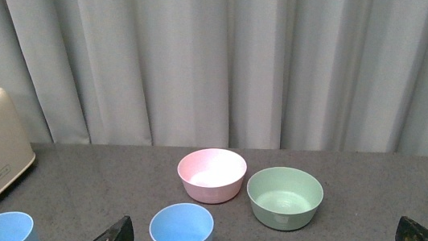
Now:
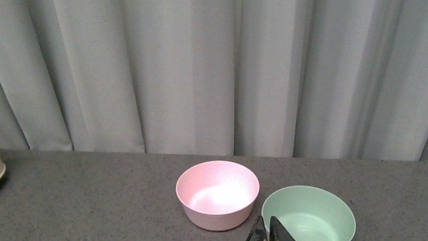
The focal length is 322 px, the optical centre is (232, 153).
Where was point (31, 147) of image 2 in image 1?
[55, 141]
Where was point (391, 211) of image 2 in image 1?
[359, 190]
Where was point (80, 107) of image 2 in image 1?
[97, 105]
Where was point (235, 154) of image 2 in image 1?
[229, 146]
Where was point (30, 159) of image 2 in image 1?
[54, 150]
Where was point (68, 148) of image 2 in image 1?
[86, 142]
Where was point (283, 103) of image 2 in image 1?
[269, 101]
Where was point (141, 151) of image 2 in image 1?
[148, 144]
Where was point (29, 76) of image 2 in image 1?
[57, 79]
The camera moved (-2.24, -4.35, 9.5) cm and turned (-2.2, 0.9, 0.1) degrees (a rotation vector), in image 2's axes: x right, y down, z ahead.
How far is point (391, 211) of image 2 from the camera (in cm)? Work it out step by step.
Match in image 1: (359, 190)
Lens distortion: small
Corrected for the turn = (359, 190) rotated by (2.2, -0.9, -0.1) degrees = (353, 177)
Shift in x = 353 - 391 = -38 px
Pixels from centre = 353 - 232 = 121 px
Depth = (focal length × move right - pixels from centre × move ahead) / shift = (322 × (-2.24) - 121 × 9.5) / (-38) = (-721.28 - 1149.5) / (-38) = -1870.78 / (-38) = 49.2 cm
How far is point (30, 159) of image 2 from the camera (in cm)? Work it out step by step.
Match in image 1: (54, 150)
Lens distortion: small
Corrected for the turn = (54, 150) rotated by (2.2, -0.9, -0.1) degrees = (47, 138)
Shift in y = 138 - 159 = -21 px
Pixels from centre = 138 - 153 = -15 px
Depth = (focal length × move down - pixels from centre × move ahead) / shift = (322 × (-4.35) - (-15) × 9.5) / (-21) = (-1400.7 - (-142.5)) / (-21) = -1258.2 / (-21) = 59.9 cm
